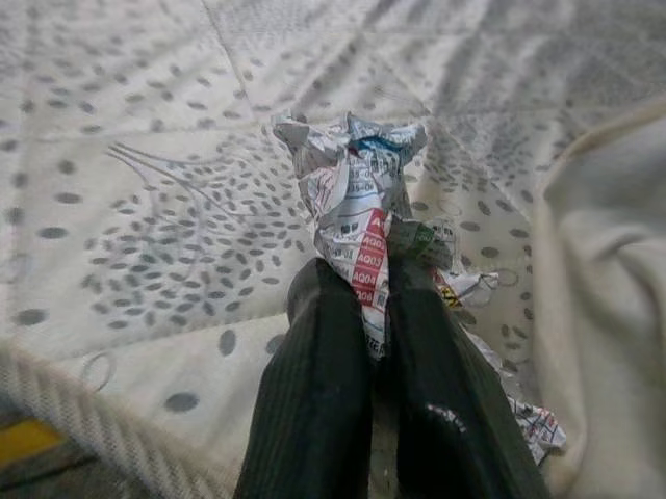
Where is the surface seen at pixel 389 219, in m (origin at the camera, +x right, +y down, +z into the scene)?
(0.012, -0.005, 0.088)

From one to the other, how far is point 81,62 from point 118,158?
0.081 metres

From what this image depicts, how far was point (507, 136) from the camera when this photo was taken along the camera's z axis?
0.240 m

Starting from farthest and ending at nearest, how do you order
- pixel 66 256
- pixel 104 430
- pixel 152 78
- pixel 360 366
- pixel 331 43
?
pixel 331 43, pixel 152 78, pixel 66 256, pixel 104 430, pixel 360 366

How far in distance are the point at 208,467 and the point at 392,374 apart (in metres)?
0.070

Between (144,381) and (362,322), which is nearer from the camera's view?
(362,322)

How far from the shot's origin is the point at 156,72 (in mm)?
221

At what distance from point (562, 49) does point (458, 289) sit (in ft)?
1.068

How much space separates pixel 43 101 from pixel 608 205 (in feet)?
0.760

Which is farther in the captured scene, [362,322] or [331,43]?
[331,43]

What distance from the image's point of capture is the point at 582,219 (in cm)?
13.5

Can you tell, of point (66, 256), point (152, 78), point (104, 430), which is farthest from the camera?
point (152, 78)

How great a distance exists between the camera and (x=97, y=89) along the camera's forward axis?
0.204 metres

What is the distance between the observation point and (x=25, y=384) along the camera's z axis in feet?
0.377

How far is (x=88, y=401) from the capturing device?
0.114 metres

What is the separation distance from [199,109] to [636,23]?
0.450 metres

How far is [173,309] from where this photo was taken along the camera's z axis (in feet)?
0.445

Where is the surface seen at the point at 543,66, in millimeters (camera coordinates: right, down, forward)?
(158, -134, 313)

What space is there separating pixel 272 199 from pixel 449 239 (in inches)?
3.49

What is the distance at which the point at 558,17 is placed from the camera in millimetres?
390

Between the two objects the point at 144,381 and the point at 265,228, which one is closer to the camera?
the point at 144,381

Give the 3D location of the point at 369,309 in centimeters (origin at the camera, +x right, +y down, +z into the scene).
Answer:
(0.7, 1.1, 7.4)

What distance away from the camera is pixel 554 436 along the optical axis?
0.112m
